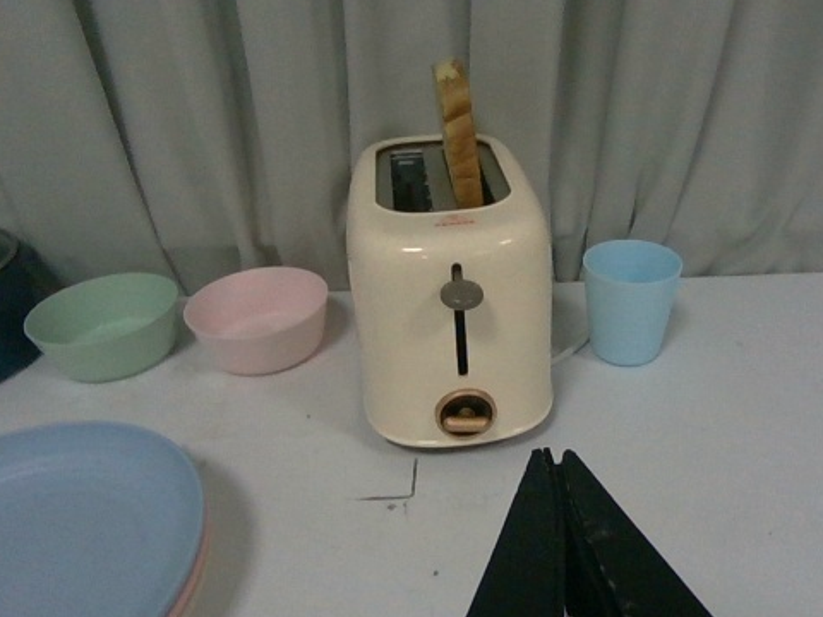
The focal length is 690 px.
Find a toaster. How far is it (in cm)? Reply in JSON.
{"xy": [453, 285], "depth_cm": 39.0}
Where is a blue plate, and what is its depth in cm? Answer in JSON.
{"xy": [64, 528], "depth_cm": 41.3}
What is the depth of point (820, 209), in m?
0.630
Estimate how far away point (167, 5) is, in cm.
50.2
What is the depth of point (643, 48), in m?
0.530
